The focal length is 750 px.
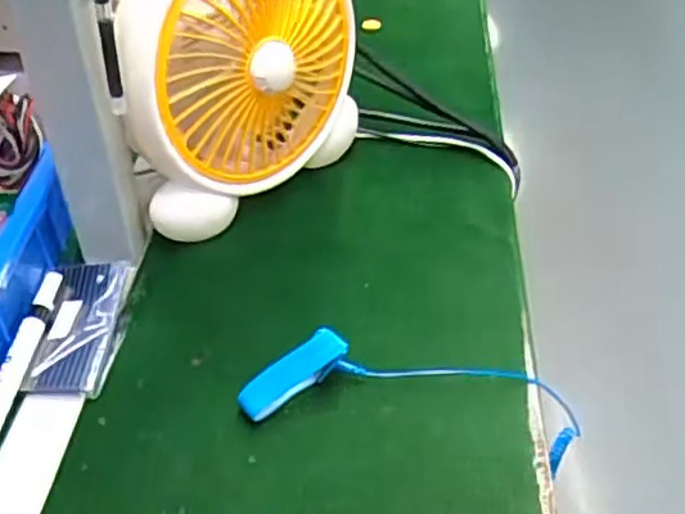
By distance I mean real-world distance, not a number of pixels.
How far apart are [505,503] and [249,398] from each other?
0.552ft

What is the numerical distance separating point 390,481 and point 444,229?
230mm

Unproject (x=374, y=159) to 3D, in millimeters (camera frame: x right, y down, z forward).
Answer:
(30, -90, 698)

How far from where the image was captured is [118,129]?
51.2 cm

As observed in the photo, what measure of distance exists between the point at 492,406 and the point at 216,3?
33.2cm

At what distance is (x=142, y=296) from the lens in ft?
1.834

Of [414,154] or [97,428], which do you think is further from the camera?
[414,154]

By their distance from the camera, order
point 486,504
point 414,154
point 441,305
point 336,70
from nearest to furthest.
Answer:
point 486,504 < point 441,305 < point 336,70 < point 414,154

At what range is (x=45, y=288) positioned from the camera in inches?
21.14

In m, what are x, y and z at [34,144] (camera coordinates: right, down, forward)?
(-0.219, -0.080, 0.537)

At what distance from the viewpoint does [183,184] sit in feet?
1.884

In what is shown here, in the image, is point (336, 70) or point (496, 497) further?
point (336, 70)

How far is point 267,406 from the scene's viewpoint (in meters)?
0.478

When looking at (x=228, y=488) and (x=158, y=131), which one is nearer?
(x=228, y=488)

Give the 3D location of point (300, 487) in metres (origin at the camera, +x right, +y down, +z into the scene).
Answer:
(-0.025, 0.138, 0.453)

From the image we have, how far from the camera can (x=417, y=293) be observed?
572mm

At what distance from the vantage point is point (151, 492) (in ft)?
1.478

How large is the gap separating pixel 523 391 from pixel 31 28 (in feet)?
1.268

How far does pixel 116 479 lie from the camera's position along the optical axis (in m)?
0.457

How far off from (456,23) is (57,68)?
2.439ft

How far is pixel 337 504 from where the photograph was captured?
0.446 m

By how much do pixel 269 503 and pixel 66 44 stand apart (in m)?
0.301

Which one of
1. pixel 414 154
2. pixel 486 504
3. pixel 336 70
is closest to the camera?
pixel 486 504
